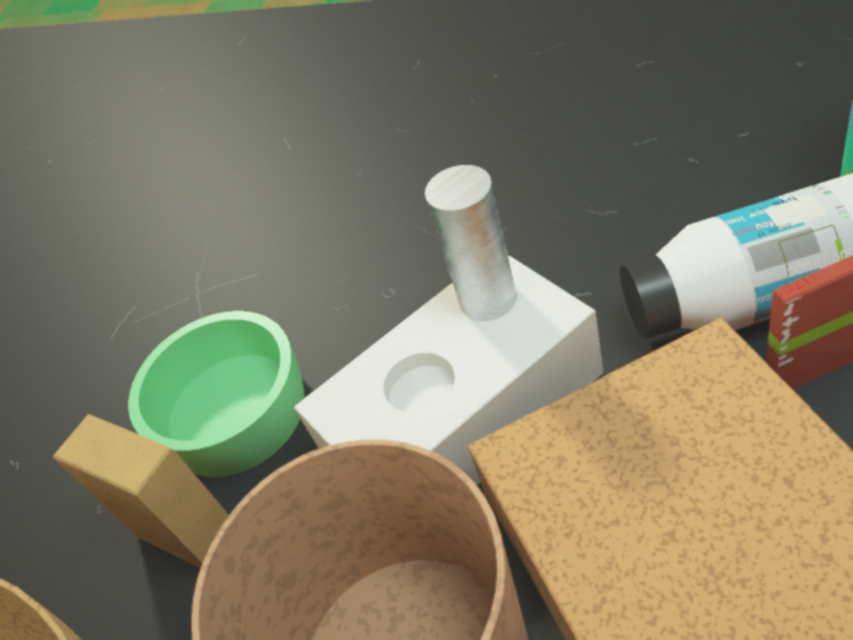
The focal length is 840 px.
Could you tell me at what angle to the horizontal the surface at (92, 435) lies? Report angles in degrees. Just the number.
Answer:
0
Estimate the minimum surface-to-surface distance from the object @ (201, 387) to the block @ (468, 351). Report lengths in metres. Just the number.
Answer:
0.02
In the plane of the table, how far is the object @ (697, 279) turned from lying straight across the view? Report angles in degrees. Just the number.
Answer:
12
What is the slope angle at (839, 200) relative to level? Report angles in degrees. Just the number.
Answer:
4
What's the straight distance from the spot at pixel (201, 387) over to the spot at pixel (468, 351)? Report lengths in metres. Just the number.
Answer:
0.13
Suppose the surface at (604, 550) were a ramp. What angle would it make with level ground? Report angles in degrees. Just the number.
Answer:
0
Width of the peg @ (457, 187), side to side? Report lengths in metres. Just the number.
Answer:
0.02
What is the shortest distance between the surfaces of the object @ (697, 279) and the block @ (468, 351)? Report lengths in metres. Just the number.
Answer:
0.02
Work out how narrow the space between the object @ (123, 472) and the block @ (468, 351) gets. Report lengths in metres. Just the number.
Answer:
0.04
